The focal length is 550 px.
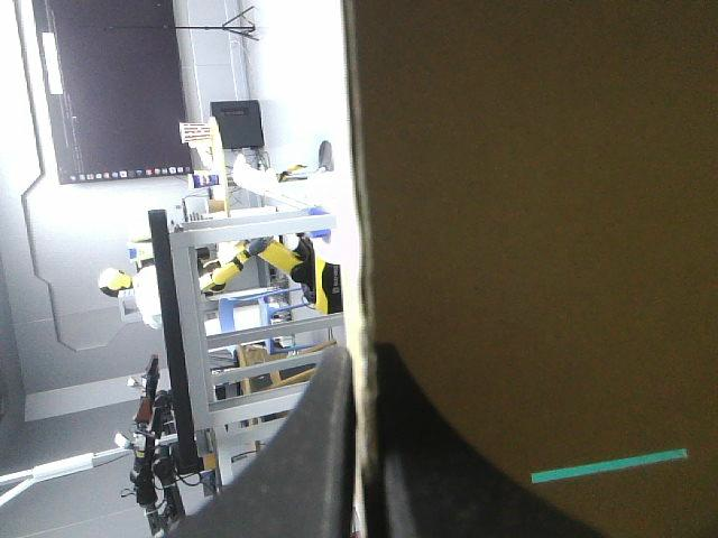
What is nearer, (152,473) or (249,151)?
(152,473)

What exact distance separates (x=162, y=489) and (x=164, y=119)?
463.7 cm

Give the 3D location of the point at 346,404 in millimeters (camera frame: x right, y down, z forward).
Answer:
(-1, 27, 92)

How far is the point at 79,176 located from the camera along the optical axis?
5.500 meters

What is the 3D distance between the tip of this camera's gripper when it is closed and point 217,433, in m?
1.837

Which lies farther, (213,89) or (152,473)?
(213,89)

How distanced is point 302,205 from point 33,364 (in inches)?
172.53

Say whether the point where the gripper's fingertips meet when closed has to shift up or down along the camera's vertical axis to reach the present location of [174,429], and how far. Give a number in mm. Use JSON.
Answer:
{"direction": "down", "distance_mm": 597}

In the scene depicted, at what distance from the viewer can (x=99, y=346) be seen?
571.6cm

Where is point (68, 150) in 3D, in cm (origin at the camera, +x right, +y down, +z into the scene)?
(-277.2, -88.2, 543.8)

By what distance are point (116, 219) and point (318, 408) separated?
6.056 meters

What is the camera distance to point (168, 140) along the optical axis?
574.9 cm

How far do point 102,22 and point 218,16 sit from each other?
1113mm

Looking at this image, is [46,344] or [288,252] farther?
[46,344]

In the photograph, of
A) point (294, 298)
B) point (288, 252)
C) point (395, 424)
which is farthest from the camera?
point (294, 298)

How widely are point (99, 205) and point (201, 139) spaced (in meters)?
2.562

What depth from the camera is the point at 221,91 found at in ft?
19.314

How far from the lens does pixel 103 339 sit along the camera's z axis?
18.786ft

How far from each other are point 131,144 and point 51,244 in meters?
1.253

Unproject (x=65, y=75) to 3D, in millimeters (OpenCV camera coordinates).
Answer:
(-2755, -1585, 5348)

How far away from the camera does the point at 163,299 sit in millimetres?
1625

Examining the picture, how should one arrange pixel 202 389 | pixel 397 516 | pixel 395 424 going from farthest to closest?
1. pixel 202 389
2. pixel 395 424
3. pixel 397 516

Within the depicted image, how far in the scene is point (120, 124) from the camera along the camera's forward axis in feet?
18.289

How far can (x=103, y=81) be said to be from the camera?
215.29 inches

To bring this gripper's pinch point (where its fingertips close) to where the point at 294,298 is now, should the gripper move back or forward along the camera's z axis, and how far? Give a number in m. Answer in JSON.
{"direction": "forward", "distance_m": 4.952}

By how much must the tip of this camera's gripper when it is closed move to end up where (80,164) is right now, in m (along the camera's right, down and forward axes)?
(-2.692, -0.790, 5.370)

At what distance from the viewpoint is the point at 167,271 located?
63.85 inches
